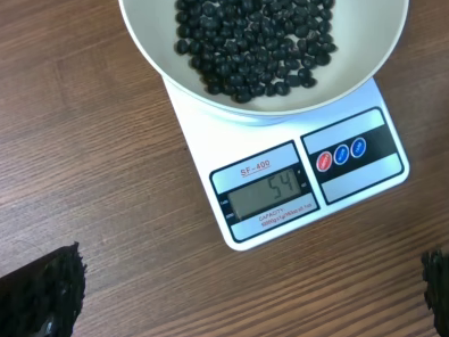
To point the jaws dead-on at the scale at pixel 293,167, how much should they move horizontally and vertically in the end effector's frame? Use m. right: 0.02 metres, down: 0.07 metres
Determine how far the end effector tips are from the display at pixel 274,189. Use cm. 18 centimetres
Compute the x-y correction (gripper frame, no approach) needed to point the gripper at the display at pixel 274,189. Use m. right: 0.01 metres, down: 0.08 metres
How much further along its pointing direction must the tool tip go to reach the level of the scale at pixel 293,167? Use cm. 17 centimetres
